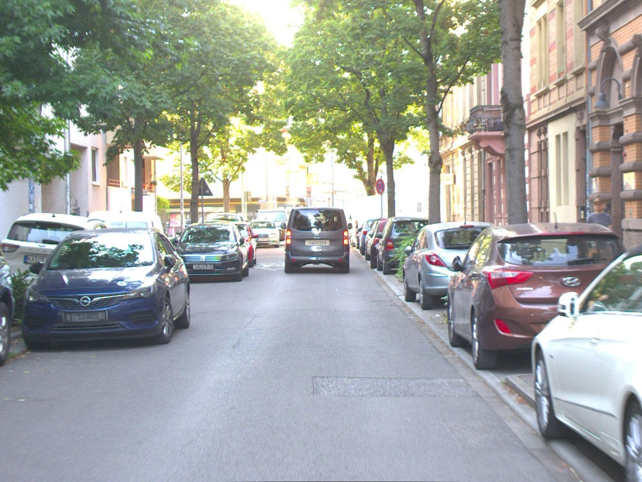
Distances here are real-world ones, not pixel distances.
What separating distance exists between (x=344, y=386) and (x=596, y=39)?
23510mm

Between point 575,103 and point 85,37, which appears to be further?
point 575,103

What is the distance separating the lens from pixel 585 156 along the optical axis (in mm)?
35006

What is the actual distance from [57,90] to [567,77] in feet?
75.4

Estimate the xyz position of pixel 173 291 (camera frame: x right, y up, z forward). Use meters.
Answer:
(-1.83, -0.62, 17.05)

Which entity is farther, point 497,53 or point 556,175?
point 556,175

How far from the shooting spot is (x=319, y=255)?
38334 millimetres

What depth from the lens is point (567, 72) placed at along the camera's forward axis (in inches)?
1478

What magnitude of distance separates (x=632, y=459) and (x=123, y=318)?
10380mm

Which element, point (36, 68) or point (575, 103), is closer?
point (36, 68)

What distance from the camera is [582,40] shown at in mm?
34959

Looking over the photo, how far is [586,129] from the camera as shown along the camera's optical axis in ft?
114

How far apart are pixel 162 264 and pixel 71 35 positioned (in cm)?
413

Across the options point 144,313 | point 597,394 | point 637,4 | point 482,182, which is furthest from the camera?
point 482,182

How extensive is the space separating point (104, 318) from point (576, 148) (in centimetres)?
2229

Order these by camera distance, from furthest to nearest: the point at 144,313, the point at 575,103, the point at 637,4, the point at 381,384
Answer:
the point at 575,103, the point at 637,4, the point at 144,313, the point at 381,384

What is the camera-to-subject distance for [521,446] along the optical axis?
9.36 meters

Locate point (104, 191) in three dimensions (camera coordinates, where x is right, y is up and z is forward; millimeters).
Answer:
(-7996, 1817, 50886)

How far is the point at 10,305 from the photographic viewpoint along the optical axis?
594 inches

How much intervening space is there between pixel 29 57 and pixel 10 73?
2355 mm

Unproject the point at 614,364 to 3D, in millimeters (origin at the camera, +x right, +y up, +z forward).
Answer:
(1591, -664, 7440)

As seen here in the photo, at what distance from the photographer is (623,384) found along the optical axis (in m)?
7.12

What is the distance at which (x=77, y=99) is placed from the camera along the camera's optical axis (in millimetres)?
17136
